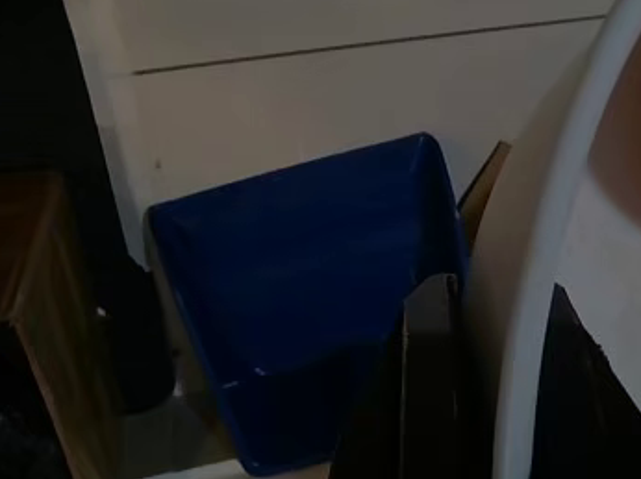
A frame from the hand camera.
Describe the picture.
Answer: In a dim scene, dark gripper fingers straddle a curved white rim, with an open blue bin on a pale surface and a brown box-like object at the left.
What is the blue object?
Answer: An open bin or tray
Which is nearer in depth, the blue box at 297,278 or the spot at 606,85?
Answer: spot at 606,85
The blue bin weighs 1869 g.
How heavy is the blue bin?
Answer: 1869 g
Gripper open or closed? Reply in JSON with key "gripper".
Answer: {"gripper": "open"}
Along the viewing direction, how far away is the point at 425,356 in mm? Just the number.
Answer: 77
